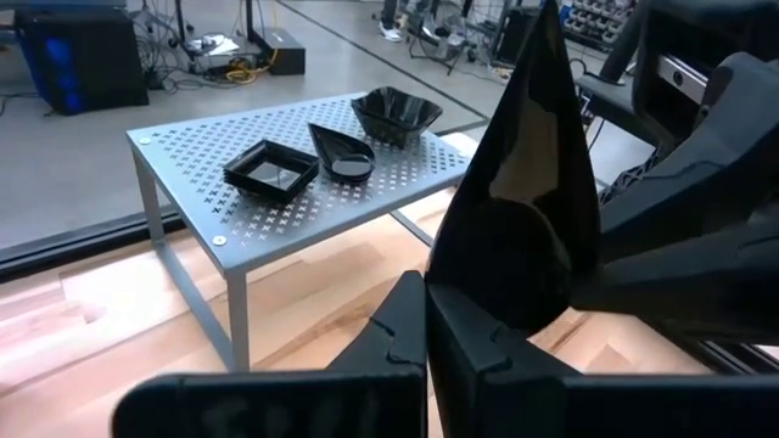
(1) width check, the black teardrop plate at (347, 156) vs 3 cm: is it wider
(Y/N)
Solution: Y
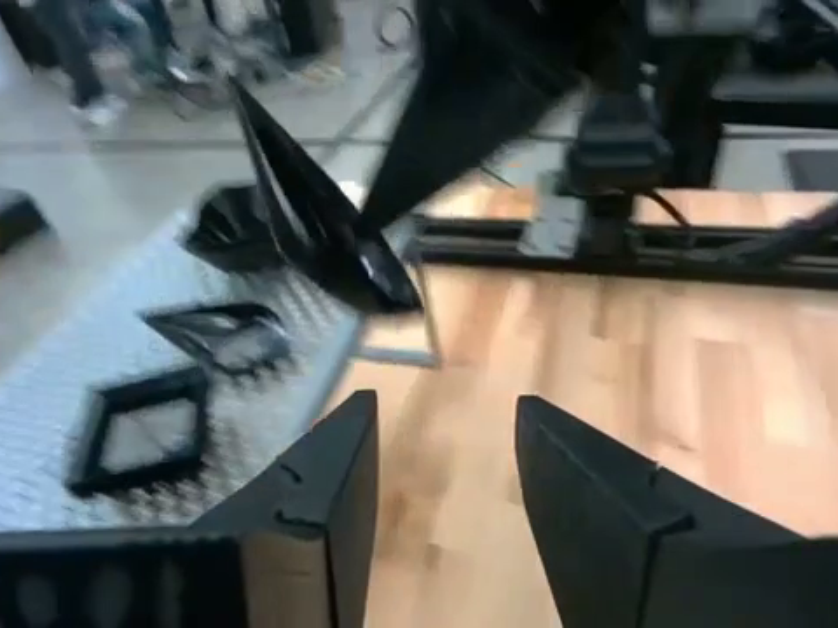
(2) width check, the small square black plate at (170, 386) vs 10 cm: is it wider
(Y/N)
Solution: N
